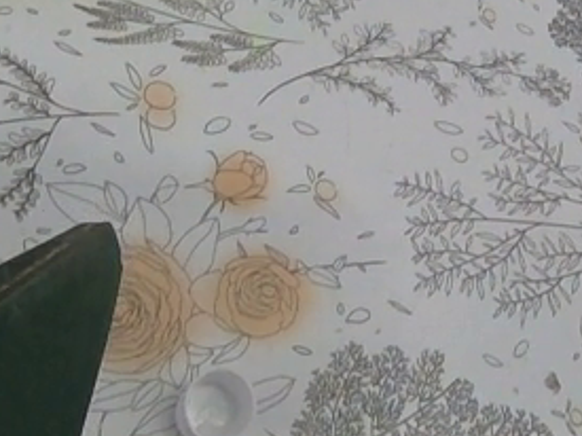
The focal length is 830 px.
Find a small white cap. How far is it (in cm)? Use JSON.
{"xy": [216, 407], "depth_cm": 24.3}
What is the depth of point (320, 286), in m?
0.270
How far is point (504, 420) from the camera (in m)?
0.273
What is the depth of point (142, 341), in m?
0.245
